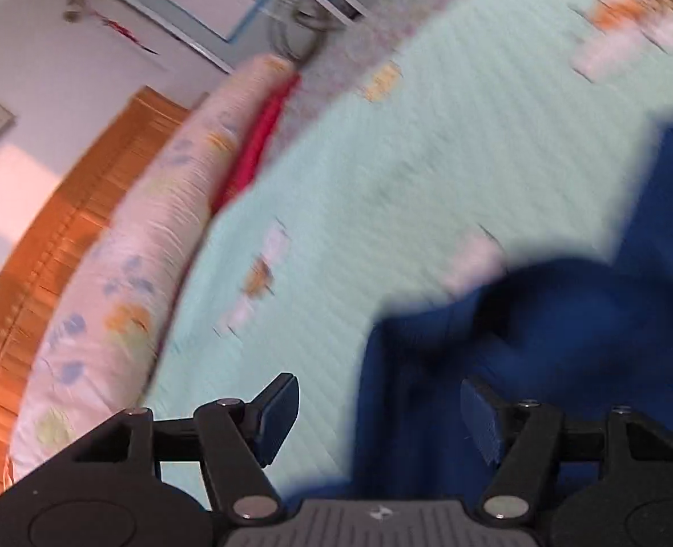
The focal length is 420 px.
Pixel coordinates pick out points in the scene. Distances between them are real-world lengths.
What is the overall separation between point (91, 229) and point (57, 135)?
0.586 metres

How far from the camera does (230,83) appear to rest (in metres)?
1.294

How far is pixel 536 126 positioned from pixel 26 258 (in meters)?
1.269

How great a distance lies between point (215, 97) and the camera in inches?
48.42

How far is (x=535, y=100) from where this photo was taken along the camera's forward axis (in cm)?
31.1

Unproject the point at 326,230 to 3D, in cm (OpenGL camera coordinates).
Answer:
(-1.2, 5.0, -50.4)

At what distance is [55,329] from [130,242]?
9.17 inches

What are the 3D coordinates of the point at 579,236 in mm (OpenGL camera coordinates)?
(140, 23, -219)

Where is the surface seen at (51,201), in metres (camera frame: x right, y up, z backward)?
(-0.910, 0.229, -1.116)

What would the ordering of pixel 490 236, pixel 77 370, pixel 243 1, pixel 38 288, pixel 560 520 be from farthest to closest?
pixel 243 1 → pixel 38 288 → pixel 77 370 → pixel 490 236 → pixel 560 520

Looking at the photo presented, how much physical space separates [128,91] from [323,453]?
2.021 metres

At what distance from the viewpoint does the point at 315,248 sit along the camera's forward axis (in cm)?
50.1

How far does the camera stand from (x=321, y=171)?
62.7 cm

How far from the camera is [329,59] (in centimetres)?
120.1

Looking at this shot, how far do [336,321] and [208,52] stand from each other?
2.403 m

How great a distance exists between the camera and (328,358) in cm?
36.6

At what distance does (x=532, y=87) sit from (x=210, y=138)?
912 mm

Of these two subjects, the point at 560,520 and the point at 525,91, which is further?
the point at 525,91

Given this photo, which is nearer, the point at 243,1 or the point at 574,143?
the point at 574,143

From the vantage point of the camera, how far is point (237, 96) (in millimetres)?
1220

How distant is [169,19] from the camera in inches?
80.72

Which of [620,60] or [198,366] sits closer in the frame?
[620,60]

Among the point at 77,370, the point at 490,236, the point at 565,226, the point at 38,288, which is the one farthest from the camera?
the point at 38,288
